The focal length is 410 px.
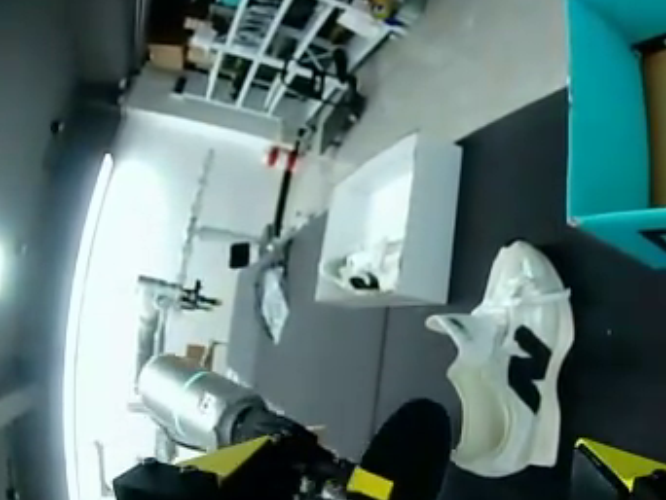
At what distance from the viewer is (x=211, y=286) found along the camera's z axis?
15.780ft

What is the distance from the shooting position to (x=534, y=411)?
38.9cm

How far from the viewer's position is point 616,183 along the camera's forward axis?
1.028 ft

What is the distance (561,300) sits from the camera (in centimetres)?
41.9

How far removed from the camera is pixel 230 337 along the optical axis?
2909mm

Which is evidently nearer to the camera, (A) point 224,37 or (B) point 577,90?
(B) point 577,90

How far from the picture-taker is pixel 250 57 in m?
3.91

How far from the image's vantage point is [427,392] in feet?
2.15

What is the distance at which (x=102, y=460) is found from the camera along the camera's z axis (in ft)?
5.76

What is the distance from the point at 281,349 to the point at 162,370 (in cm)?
105.7

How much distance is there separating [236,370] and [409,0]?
3139mm

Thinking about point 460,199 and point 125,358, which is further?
point 125,358

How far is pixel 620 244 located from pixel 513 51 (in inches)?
78.60

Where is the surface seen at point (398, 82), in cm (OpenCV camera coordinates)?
(46.2, -135.6, 311.2)

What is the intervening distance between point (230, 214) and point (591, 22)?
16.371 ft

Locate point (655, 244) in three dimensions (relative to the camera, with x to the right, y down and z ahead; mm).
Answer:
(259, -13, 262)

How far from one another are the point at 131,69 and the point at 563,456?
19.369ft

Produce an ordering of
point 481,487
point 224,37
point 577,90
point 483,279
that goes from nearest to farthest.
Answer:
point 577,90 → point 481,487 → point 483,279 → point 224,37

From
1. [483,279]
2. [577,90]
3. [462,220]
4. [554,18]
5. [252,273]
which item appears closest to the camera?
[577,90]

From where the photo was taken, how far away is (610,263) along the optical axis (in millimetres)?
386

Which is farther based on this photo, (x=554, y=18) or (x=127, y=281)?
(x=127, y=281)

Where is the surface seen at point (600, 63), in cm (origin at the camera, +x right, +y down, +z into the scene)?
(25.8, -20.6, 32.9)

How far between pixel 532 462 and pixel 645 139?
39.9cm
